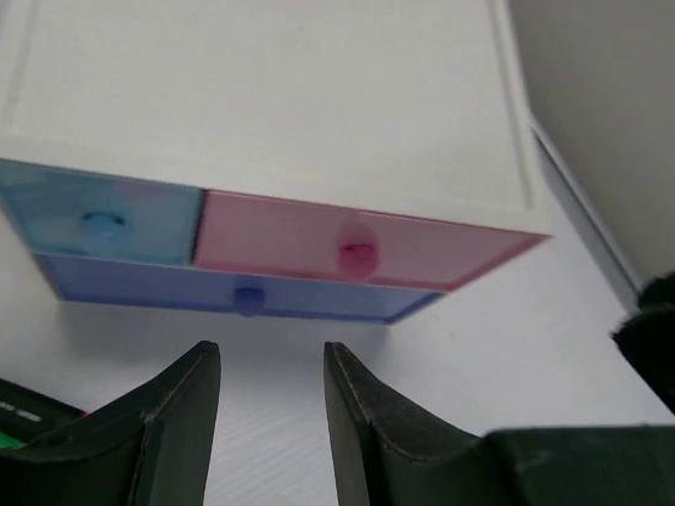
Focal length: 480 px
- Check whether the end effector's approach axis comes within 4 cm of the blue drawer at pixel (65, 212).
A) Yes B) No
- B
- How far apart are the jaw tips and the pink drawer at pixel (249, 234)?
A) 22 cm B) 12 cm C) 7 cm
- C
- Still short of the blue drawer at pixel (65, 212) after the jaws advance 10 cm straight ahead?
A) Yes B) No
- B
